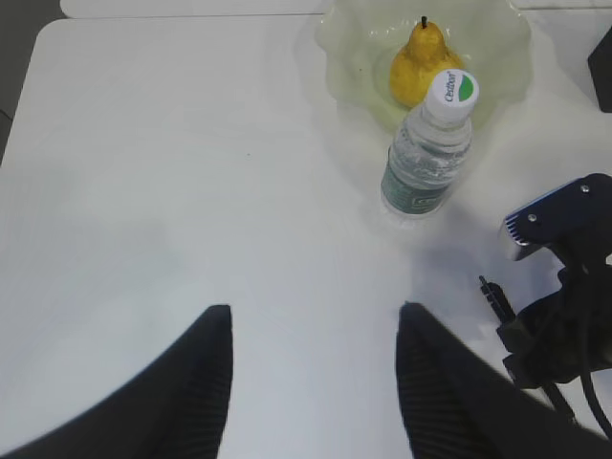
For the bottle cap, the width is 1.2 inches.
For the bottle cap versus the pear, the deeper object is the pear.
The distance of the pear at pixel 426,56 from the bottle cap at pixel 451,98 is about 6.4 inches.
